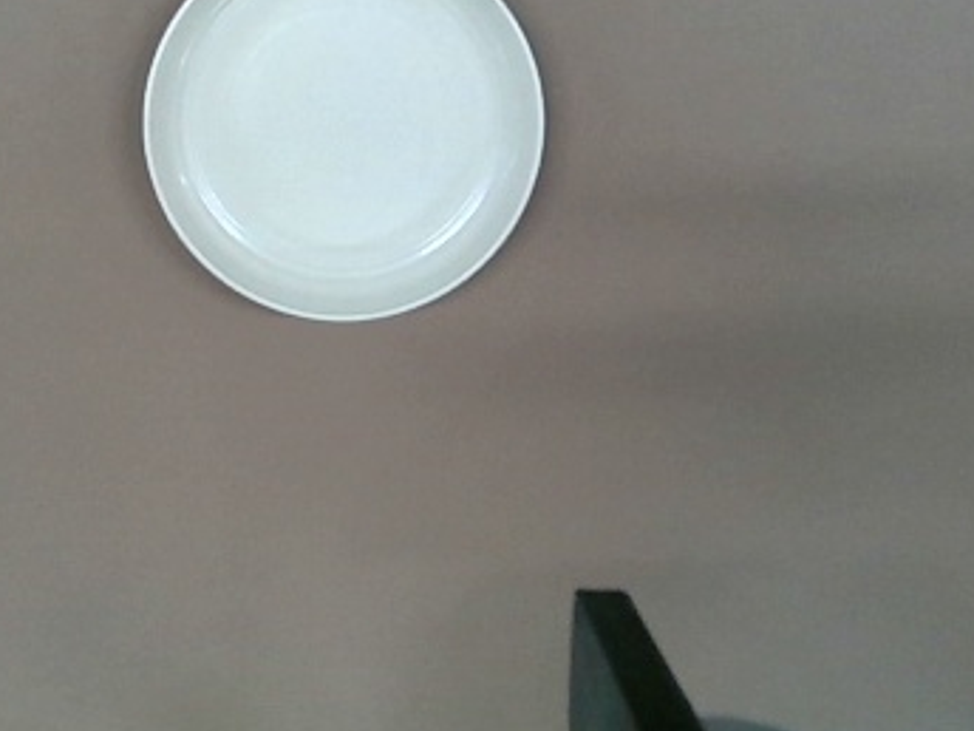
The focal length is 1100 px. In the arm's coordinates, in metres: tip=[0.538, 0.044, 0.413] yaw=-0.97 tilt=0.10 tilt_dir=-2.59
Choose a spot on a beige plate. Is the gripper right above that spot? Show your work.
Beige plate: at (346, 126)
Where the gripper would land: (307, 161)
Error right in the picture ≈ 0.021 m
Error up in the picture ≈ 0.018 m
Picture right, in the arm's axes = (cos(yaw), sin(yaw)) = (cos(-0.97), sin(-0.97)) = (0.565, -0.825)
Picture up, in the arm's axes = (-sin(yaw), cos(yaw)) = (0.825, 0.565)
Move = error right × picture right + error up × picture up = 0.021 × (0.565, -0.825) + 0.018 × (0.825, 0.565) = (0.027, -0.007) m
New position = tip + move = (0.538, 0.044) + (0.027, -0.007) = (0.565, 0.037) m
Distance to move = √(0.027² + (-0.007)²) = 0.028 m
Lined up (within 0.02 m)? 0.028 ≥ 0.02, so no
